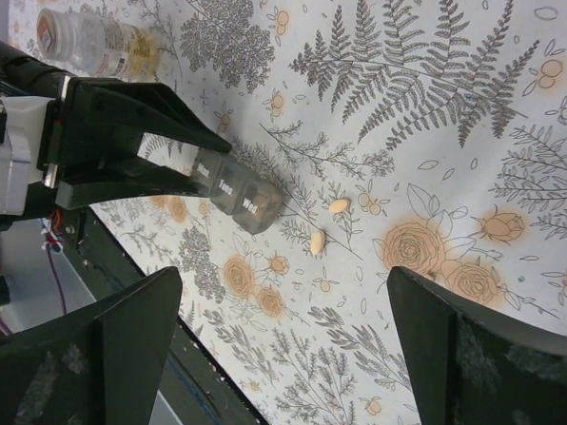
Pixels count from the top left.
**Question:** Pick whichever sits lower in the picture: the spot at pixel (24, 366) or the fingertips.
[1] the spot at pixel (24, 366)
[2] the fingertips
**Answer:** 1

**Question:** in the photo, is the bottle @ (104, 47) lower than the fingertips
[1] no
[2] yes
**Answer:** 1

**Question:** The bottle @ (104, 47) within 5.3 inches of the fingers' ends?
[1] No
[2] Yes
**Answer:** 1

